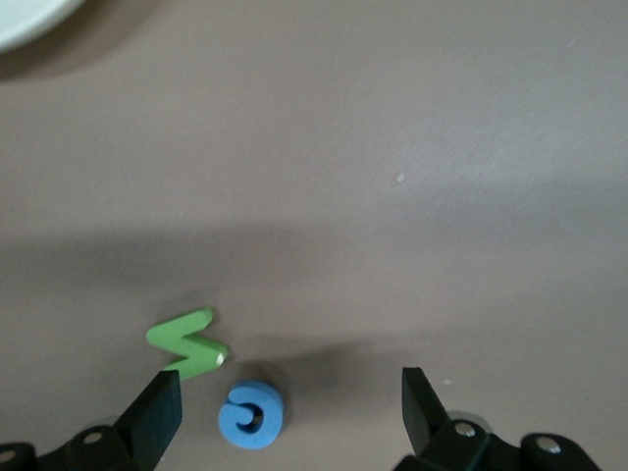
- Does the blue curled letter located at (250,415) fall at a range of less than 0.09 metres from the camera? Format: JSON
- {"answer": false}
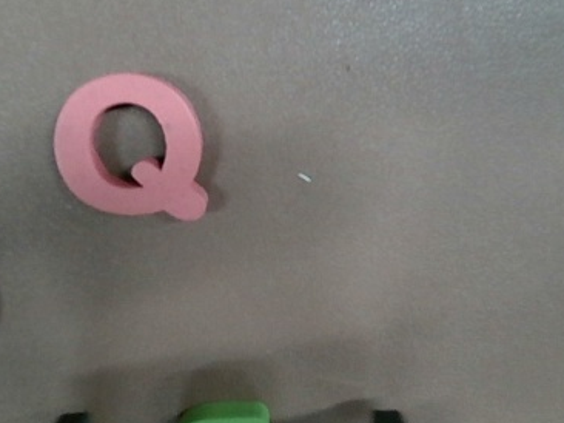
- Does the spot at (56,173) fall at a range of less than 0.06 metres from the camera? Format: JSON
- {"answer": false}
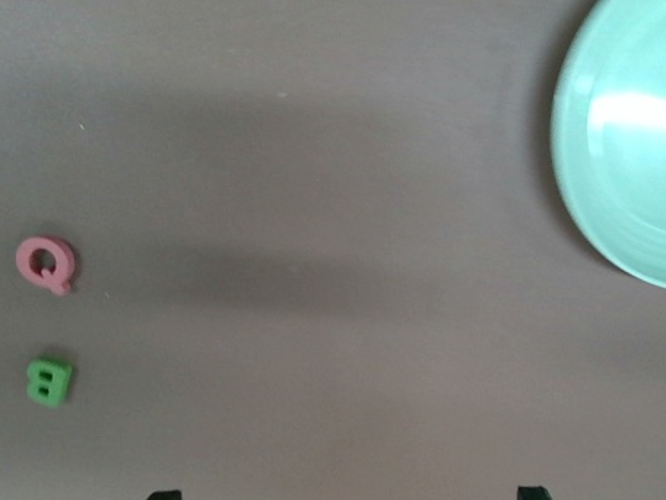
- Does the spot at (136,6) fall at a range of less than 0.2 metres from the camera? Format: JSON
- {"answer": false}
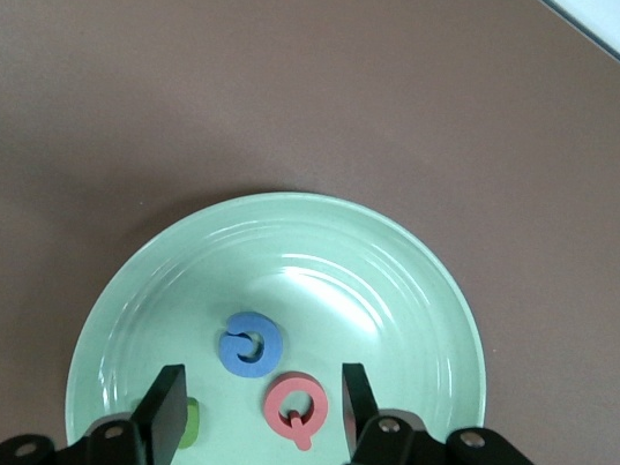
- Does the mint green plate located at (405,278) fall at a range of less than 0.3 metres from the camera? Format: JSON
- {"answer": true}
